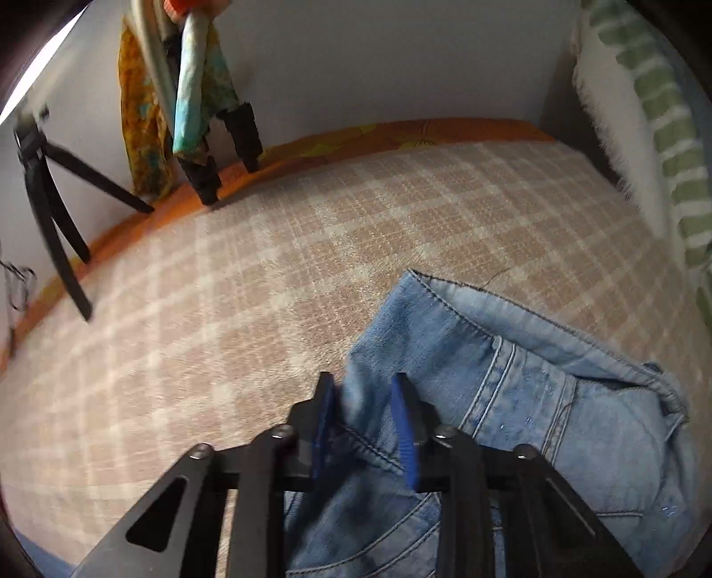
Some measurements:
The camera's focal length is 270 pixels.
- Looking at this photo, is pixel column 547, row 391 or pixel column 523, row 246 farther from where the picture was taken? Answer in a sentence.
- Comparing how far pixel column 547, row 391 and pixel column 523, row 246 are from the camera, the farther is pixel column 523, row 246.
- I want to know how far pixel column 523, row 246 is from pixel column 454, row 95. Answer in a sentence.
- Taking depth into account, pixel column 523, row 246 and pixel column 454, row 95 are 9.0 inches apart.
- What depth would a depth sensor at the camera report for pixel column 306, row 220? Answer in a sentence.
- Measured from the camera, pixel column 306, row 220 is 7.5 inches away.
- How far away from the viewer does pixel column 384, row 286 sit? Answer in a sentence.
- The range from the camera to pixel column 384, row 286 is 6.2 inches.
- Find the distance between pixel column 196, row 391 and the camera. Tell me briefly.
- Pixel column 196, row 391 is at a depth of 5.2 inches.
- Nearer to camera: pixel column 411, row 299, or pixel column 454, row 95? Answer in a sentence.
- Between pixel column 411, row 299 and pixel column 454, row 95, the one more in the foreground is pixel column 411, row 299.
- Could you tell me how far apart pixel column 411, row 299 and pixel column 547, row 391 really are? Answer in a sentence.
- Measured in 3D, the distance from pixel column 411, row 299 to pixel column 547, row 391 is 3.7 inches.
